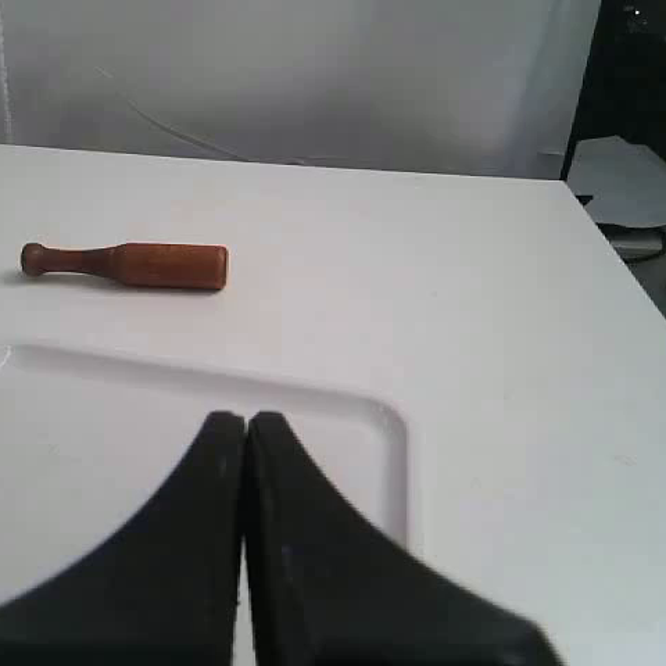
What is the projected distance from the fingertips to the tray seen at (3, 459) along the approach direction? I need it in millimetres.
204 millimetres
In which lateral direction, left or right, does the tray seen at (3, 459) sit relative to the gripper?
left
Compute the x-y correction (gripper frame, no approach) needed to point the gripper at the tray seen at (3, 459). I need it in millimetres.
118 millimetres to the left and 124 millimetres down
